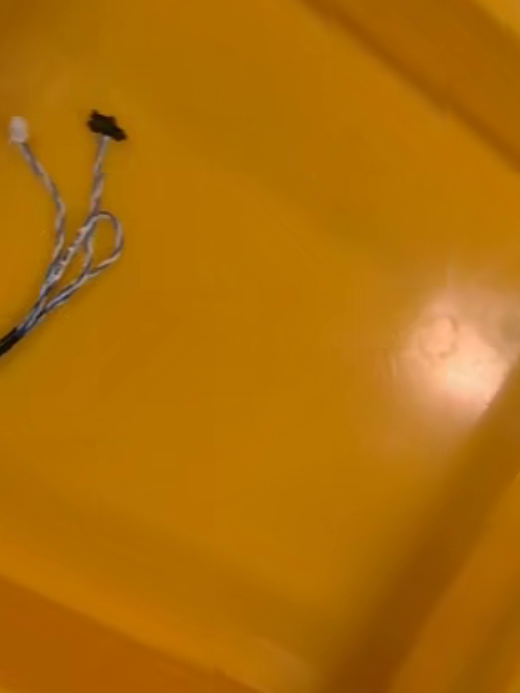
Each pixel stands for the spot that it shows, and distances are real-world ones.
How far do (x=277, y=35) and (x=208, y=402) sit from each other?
148 millimetres

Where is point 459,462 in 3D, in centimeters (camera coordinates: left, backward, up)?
(-9.3, -33.0, -5.5)

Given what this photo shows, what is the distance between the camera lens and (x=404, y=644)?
336mm

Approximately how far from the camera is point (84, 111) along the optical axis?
278mm

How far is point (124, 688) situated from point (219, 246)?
18.0cm

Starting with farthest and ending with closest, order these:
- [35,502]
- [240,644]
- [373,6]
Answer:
[240,644] > [35,502] > [373,6]

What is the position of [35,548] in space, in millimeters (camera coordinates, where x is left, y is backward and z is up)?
(93, -295, -84)

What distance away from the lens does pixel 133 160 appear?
0.284 m

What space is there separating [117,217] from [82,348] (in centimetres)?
5.3

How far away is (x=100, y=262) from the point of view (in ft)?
0.937

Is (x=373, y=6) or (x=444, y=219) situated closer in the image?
(x=373, y=6)

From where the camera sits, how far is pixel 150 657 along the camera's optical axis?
304mm

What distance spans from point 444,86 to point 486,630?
23.4 cm

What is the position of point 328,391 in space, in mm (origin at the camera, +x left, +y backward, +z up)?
(-30, -312, -20)

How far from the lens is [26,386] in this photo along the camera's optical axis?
0.939ft

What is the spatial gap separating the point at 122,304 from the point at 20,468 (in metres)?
0.078

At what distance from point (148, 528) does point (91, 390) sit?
0.064 m

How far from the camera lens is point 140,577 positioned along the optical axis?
0.306 metres

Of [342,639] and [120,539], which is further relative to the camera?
[342,639]

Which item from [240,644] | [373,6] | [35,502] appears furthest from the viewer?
[240,644]

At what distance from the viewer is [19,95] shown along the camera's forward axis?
27.3 centimetres

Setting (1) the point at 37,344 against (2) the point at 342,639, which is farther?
(2) the point at 342,639

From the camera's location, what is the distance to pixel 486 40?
25.0cm
